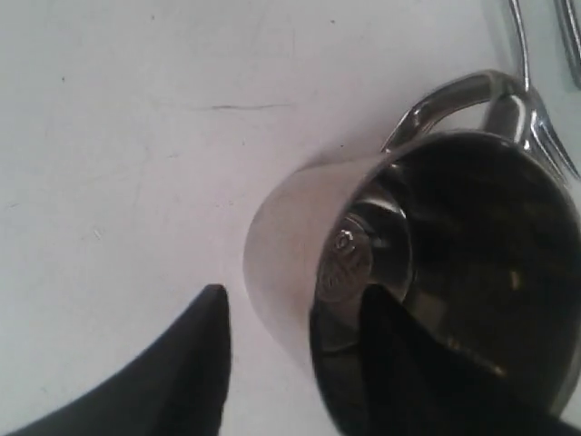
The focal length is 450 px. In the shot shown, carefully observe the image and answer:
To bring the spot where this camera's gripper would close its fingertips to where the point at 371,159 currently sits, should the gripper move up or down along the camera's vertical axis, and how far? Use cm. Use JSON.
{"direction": "up", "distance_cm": 4.7}

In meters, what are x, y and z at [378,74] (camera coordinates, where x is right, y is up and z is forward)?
(0.038, 0.052, 0.190)

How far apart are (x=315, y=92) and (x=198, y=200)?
64mm

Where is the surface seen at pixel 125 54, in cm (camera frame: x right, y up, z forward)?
(-5.6, 5.0, 15.5)

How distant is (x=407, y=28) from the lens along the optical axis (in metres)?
0.195

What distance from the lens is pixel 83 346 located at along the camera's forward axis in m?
0.147

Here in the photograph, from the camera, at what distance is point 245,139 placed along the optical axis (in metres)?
0.169

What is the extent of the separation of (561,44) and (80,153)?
229 millimetres

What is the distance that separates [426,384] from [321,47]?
142 mm

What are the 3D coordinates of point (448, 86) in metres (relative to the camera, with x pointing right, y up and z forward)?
(0.071, 0.049, 0.199)

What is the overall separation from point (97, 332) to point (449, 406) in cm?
12.1

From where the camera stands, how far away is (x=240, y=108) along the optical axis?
16.9cm

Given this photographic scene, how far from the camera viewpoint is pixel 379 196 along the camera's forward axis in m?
0.183

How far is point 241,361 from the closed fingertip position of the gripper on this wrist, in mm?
57

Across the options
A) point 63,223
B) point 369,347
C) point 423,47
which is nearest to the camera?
point 369,347

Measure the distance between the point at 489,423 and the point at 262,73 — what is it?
0.141 metres

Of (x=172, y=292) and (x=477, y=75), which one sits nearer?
(x=172, y=292)

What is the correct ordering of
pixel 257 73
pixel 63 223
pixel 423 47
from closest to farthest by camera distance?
pixel 63 223, pixel 257 73, pixel 423 47

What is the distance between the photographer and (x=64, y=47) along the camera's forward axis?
0.488 feet

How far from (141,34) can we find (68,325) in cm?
10.1

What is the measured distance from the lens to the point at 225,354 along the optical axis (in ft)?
0.356

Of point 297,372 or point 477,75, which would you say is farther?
point 477,75

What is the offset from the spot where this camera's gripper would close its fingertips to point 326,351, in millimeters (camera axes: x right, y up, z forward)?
(13, -27, 54)

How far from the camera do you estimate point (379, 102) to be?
18.9 centimetres

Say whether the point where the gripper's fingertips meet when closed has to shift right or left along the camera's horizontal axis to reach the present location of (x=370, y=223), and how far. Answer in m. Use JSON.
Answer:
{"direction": "right", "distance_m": 0.032}

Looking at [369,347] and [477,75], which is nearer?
[369,347]

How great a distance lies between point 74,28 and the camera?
150 millimetres
